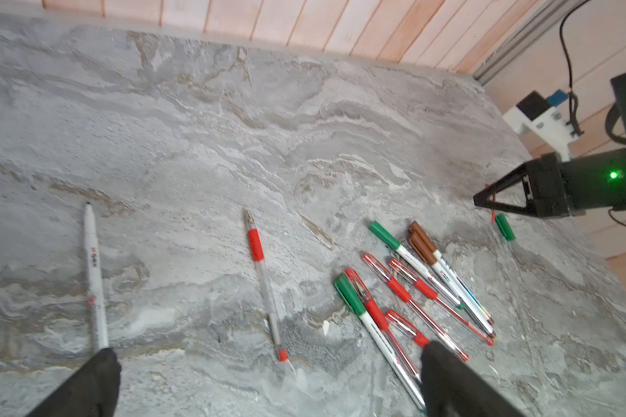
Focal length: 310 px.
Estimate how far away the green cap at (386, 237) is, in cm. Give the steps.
True size ≈ 4.2 cm
Edges: (371, 223), (398, 248)
Apparent size = √((398 - 371)² + (248 - 223)²) = 37 px
Distance = focal length × true size / apparent size = 310 × 4.2 / 37 = 35.2 cm
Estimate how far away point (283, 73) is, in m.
0.47
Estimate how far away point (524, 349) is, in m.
0.39
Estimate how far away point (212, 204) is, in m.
0.32
